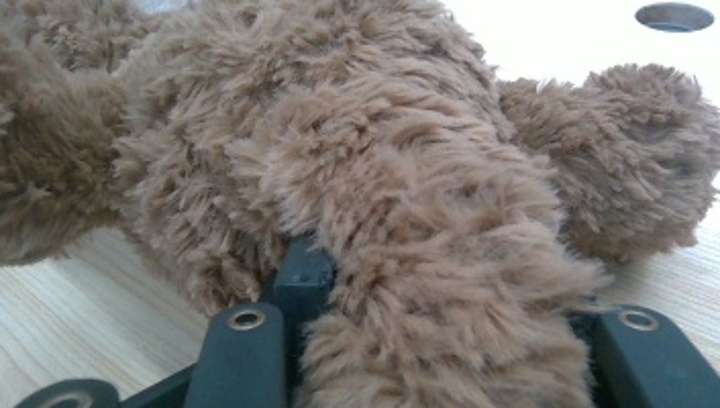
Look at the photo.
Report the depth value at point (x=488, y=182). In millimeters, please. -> Depth: 76 millimeters.
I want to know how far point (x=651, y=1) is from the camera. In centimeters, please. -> 33 centimeters, roughly.
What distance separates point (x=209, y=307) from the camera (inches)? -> The camera is 4 inches from point (x=209, y=307).
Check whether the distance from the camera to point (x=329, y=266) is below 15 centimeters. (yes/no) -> yes
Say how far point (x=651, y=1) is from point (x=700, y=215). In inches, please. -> I'd say 11 inches.
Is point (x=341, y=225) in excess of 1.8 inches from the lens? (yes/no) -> yes
